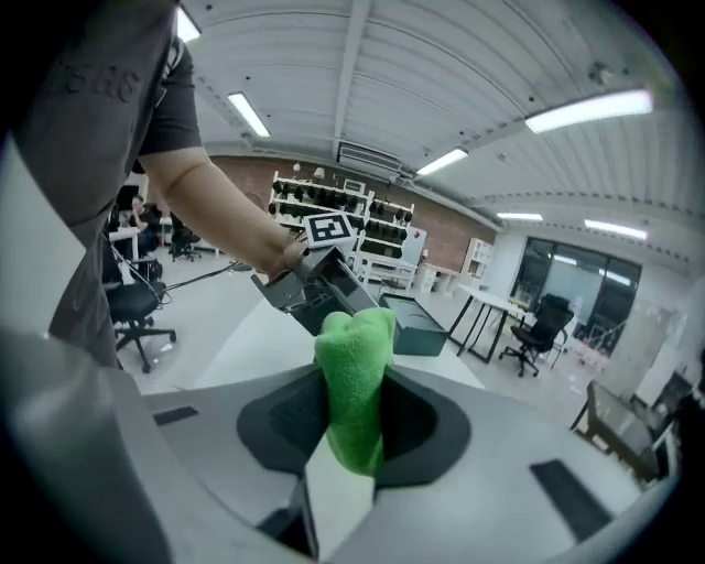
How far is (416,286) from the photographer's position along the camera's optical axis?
4367 millimetres

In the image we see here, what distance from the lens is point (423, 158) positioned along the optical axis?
2798 millimetres

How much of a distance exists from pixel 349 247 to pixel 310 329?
0.451 feet

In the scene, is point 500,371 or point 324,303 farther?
point 500,371

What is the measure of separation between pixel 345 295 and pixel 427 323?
36.2cm

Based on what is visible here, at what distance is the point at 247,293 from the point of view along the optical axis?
2.15 metres

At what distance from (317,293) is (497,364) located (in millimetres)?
2566

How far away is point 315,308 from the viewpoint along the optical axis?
9.41 inches

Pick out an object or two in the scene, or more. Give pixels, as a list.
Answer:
- cloth (355, 369)

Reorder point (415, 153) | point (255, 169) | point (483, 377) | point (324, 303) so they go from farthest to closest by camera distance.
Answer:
point (255, 169) > point (415, 153) > point (483, 377) > point (324, 303)

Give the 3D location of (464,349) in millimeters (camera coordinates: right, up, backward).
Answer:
(1407, -888, -1871)

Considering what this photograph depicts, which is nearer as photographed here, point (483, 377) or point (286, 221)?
point (483, 377)

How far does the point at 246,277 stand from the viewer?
2.66m

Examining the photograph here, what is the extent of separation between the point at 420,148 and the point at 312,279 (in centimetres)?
358.7

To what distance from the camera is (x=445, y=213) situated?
422.6 cm

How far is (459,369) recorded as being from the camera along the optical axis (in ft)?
1.25

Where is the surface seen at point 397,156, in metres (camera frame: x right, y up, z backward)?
(0.830, 2.595, -2.913)

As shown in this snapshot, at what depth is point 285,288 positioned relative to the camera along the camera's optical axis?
19.9cm
